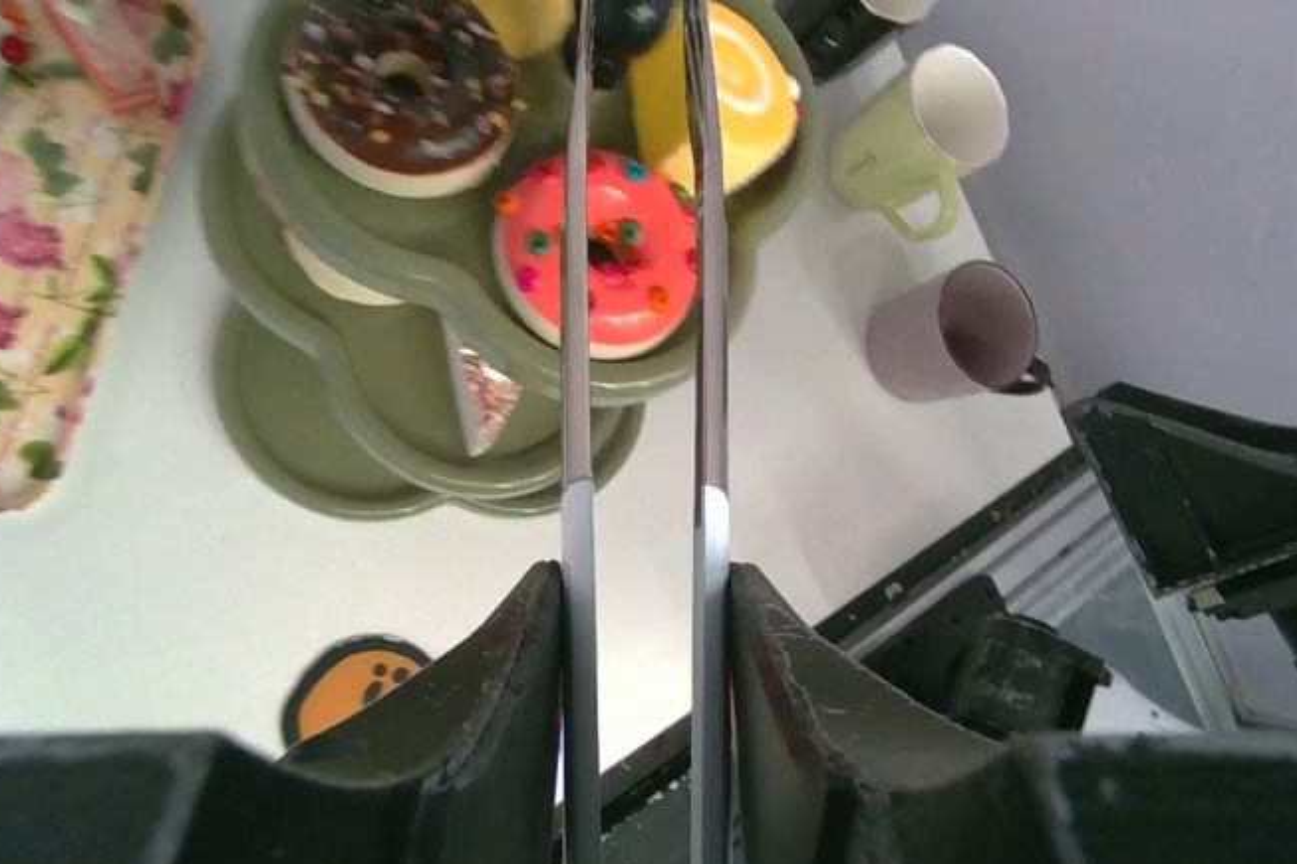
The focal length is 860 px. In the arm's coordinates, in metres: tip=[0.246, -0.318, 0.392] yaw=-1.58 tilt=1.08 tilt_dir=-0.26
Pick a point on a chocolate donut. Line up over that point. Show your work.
Chocolate donut: pixel (404, 104)
Spot straight below the gripper: (387, 596)
Offset right in the image ~ -0.032 m
Offset up in the image ~ 0.145 m
Image right, in the arm's axes = (cos(yaw), sin(yaw)) = (cos(-1.58), sin(-1.58)) = (-0.009, -1.000)
Image up, in the arm's axes = (-sin(yaw), cos(yaw)) = (1.000, -0.009)
Move = offset right * image right + offset up * image up = -0.032 * (-0.009, -1.000) + 0.145 * (1.000, -0.009) = (0.145, 0.031) m
Goal = tip + move = (0.246, -0.318) + (0.145, 0.031) = (0.391, -0.287) m
Distance to move = sqrt(0.145**2 + 0.031**2) = 0.148 m
Lined up before the move (within 0.02 m)? 0.148 >= 0.02, so no
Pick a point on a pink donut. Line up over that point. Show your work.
Pink donut: pixel (644, 267)
Spot straight below the gripper: (387, 596)
Offset right in the image ~ 0.044 m
Offset up in the image ~ 0.103 m
Image right, in the arm's axes = (cos(yaw), sin(yaw)) = (cos(-1.58), sin(-1.58)) = (-0.009, -1.000)
Image up, in the arm's axes = (-sin(yaw), cos(yaw)) = (1.000, -0.009)
Move = offset right * image right + offset up * image up = 0.044 * (-0.009, -1.000) + 0.103 * (1.000, -0.009) = (0.103, -0.045) m
Goal = tip + move = (0.246, -0.318) + (0.103, -0.045) = (0.349, -0.363) m
Distance to move = sqrt(0.103**2 + (-0.045)**2) = 0.112 m
Lined up before the move (within 0.02 m)? 0.112 >= 0.02, so no
